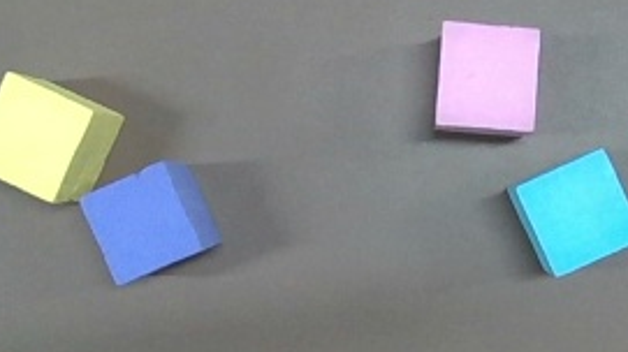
| dist the blue block located at (575, 211) to the pink block located at (487, 61) | 10.4 cm |
| the blue block located at (575, 211) physical width | 6.2 cm |
| the pink block located at (487, 61) width estimate | 5.8 cm |
| distance from camera to the sharp-edged yellow cube located at (45, 142) | 54.3 cm |
